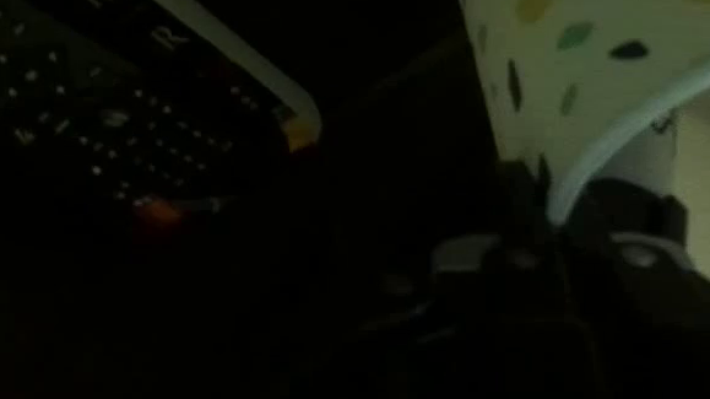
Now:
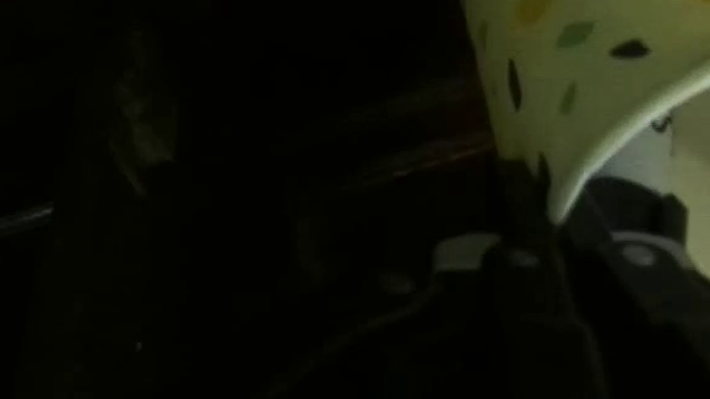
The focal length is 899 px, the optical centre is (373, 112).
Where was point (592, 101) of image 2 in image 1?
moved
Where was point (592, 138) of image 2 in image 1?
moved
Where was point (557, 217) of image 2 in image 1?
on the gripper
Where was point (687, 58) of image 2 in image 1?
moved
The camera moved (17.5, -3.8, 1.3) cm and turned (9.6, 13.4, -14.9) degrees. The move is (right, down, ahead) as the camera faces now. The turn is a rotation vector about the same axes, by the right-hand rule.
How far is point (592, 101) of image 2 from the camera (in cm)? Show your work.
In image 1: it moved, so can't triangulate
Estimated depth: about 14.8 cm
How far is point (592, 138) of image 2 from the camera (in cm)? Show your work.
In image 1: it moved, so can't triangulate
Estimated depth: about 14.3 cm
